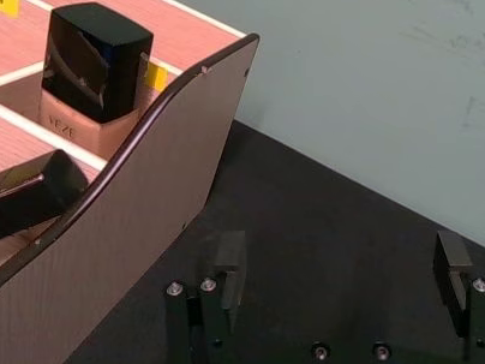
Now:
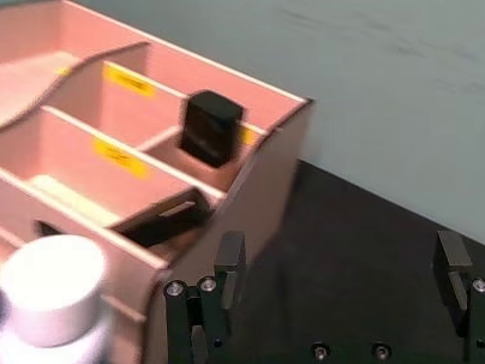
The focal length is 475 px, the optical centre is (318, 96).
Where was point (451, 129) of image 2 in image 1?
[428, 91]
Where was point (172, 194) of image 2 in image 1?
[23, 161]
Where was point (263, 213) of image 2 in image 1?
[179, 191]
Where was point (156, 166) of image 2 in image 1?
[1, 116]
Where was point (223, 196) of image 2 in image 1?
[105, 168]
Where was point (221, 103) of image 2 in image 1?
[112, 22]
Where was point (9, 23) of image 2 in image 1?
out of view
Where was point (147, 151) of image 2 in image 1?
out of view
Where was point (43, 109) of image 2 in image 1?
out of view
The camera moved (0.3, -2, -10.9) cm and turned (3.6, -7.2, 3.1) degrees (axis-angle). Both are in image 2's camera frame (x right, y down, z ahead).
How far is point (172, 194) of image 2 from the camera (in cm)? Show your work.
Match in image 1: (23, 161)
Lens distortion: small
Without the rotation = (23, 161) rotated by (-3.6, 7.2, -3.1) degrees = (102, 200)
Disparity in x = 102 − 172 = -70 px
Pixels from centre = 102 − 318 = -216 px
Depth = (focal length × move right − pixels from centre × move ahead) ÷ disparity = (475 × 0.3 − (-216) × (-10.9)) ÷ (-70) = (142.5 − 2354.4) ÷ (-70) = -2211.9 ÷ (-70) = 31.6 cm
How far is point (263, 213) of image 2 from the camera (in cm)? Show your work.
Match in image 1: (179, 191)
Lens distortion: small
Without the rotation = (179, 191) rotated by (-3.6, 7.2, -3.1) degrees = (246, 225)
Disparity in x = 246 − 263 = -17 px
Pixels from centre = 246 − 318 = -72 px
Depth = (focal length × move right − pixels from centre × move ahead) ÷ disparity = (475 × 0.3 − (-72) × (-10.9)) ÷ (-17) = (142.5 − 784.8) ÷ (-17) = -642.3 ÷ (-17) = 37.8 cm
